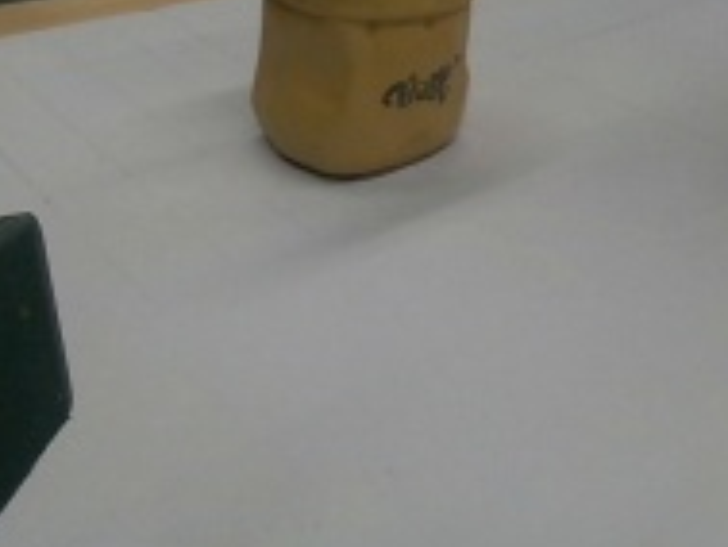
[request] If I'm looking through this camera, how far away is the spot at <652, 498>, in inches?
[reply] Looks like 7.8 inches.
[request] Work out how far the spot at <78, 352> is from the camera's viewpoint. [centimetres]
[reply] The camera is 23.9 centimetres from the spot at <78, 352>.
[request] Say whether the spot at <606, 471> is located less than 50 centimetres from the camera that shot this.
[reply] Yes.
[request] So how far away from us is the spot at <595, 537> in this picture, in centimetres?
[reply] Approximately 19.0 centimetres.
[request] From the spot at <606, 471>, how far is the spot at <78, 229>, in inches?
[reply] 7.4 inches or so.
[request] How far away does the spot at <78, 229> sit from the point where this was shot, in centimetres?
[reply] Somewhere near 28.9 centimetres.
